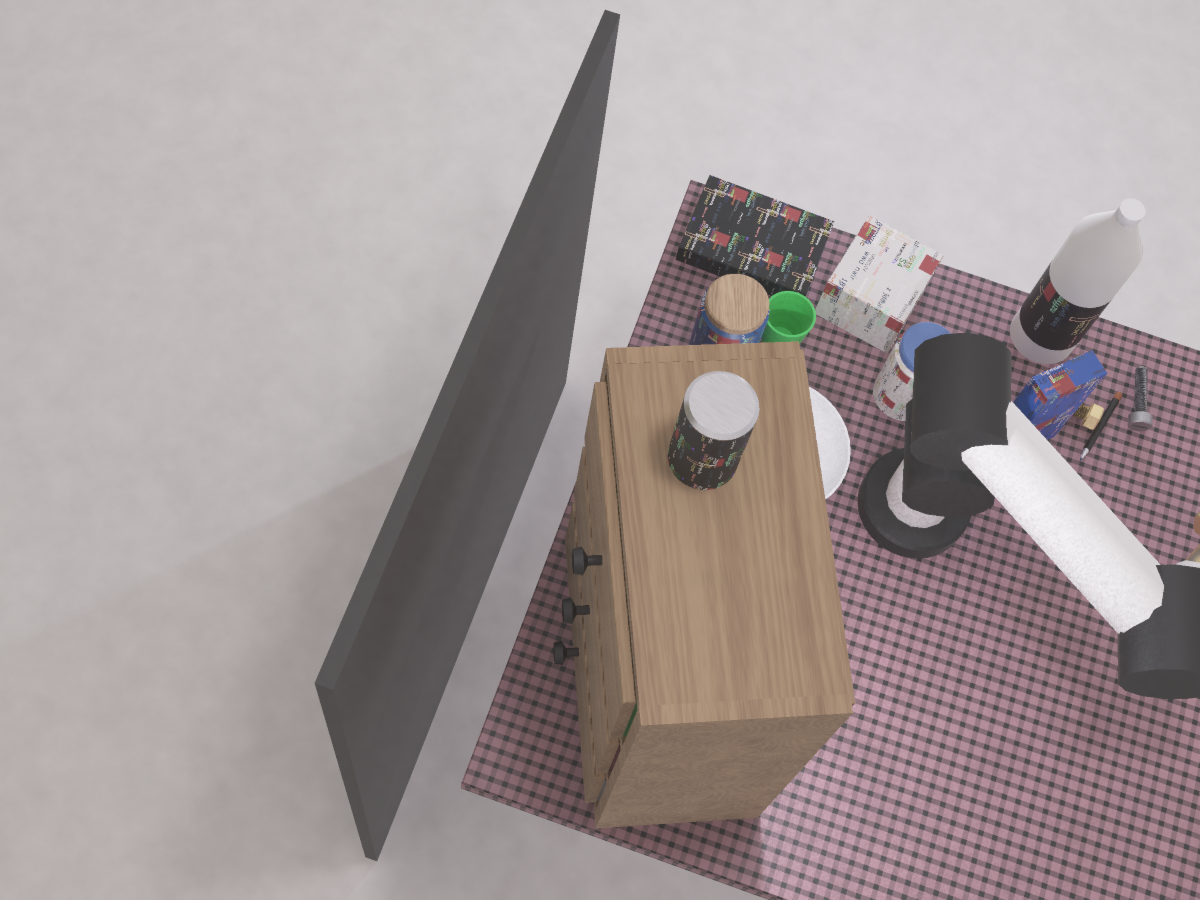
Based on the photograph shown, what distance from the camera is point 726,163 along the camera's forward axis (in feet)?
10.195

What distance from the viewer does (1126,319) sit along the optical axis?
304.2 cm

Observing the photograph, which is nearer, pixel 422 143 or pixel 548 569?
pixel 548 569

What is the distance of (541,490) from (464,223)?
556mm

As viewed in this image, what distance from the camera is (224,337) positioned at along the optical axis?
286.7 centimetres

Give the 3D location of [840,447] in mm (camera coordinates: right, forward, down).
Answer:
(300, 2001, -3)

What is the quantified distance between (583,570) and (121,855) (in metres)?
1.320

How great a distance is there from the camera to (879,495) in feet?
6.508

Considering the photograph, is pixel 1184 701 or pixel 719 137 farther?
pixel 719 137

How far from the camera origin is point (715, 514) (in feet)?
4.832

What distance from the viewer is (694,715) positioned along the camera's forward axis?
139.5 centimetres

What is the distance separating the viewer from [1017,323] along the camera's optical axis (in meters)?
2.106

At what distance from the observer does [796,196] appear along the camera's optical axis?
3090 mm

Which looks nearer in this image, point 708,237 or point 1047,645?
point 1047,645

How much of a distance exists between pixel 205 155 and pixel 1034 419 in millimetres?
1743

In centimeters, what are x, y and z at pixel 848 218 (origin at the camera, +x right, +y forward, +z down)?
(47.8, 308.0, -44.5)

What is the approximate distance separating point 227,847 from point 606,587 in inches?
49.85
